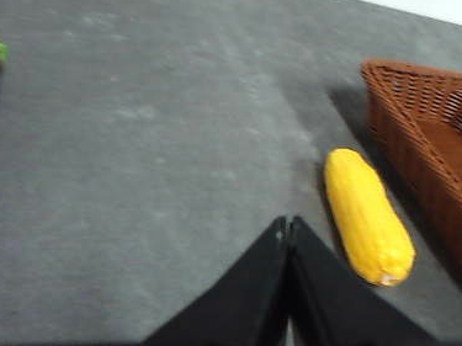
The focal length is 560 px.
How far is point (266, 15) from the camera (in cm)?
71.3
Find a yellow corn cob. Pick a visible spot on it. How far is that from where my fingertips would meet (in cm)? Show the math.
Where the fingertips would meet: at (287, 235), depth ≈ 13.3 cm
Yellow corn cob: at (378, 245), depth ≈ 38.2 cm
Ahead = object depth - fingertip depth = 38.2 - 13.3 = 24.9 cm
Right of the fingertips ≈ 6.2 cm
Down from the fingertips ≈ 5.7 cm
Distance = √(ahead² + right² + down²) = √(24.9² + 6.2² + 5.7²) = 26.3 cm
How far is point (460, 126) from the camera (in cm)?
64.6
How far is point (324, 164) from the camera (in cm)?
50.0
